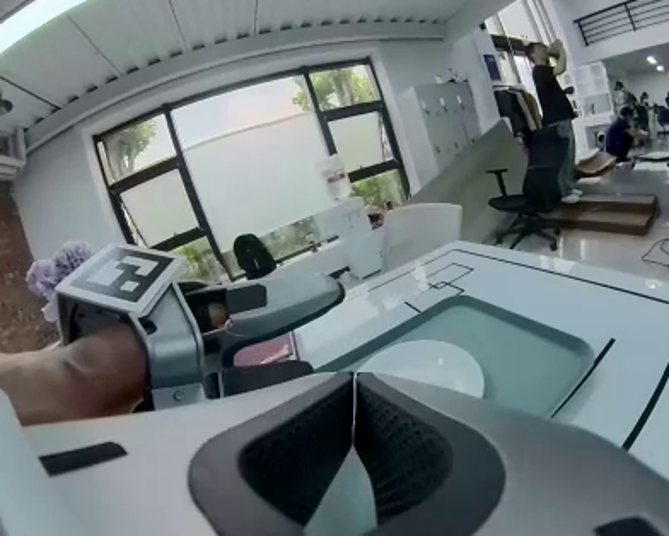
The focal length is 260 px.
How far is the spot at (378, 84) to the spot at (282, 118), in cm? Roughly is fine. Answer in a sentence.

The distance of the spot at (378, 84) from the spot at (282, 118) is about 140 centimetres.

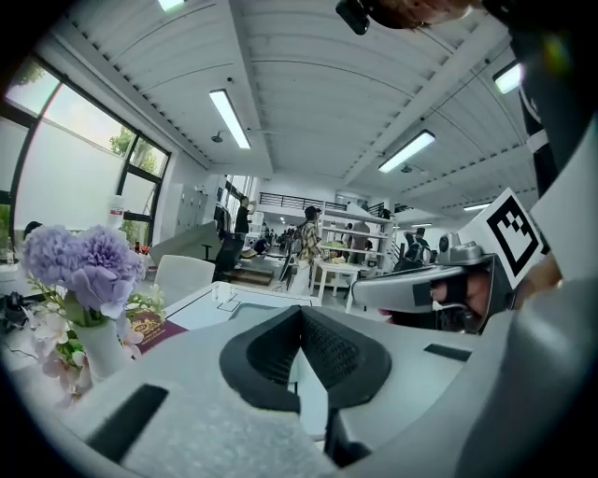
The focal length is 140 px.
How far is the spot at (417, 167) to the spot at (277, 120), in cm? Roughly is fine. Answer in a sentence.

The distance of the spot at (417, 167) from the spot at (277, 120) is about 269 centimetres.

